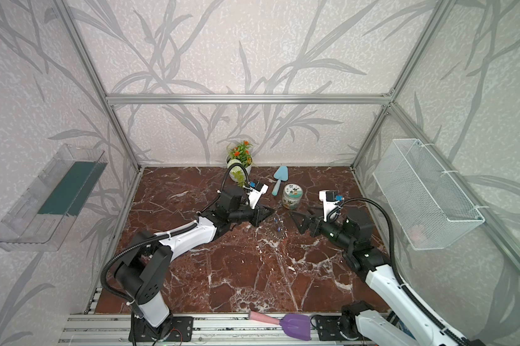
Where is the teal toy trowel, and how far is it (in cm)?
(282, 173), 119.4 cm
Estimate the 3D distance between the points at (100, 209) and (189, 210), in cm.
36.8
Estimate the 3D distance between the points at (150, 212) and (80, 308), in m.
0.428
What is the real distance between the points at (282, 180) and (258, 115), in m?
0.349
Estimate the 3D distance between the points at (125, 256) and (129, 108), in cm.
77.0
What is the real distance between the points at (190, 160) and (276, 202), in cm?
52.5
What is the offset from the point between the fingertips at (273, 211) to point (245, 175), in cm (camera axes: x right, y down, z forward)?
-10.3, -12.6, -6.7
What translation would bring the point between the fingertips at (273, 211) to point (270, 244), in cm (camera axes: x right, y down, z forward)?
0.7, 15.2, 12.6
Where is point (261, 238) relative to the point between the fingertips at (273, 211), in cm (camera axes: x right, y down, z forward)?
-2.6, 13.0, 14.9
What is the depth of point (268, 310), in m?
0.790
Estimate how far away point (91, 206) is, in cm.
91.3
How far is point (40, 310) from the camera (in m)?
0.676
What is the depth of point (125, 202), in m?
1.148
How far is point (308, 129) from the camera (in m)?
1.122
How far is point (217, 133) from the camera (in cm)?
113.1
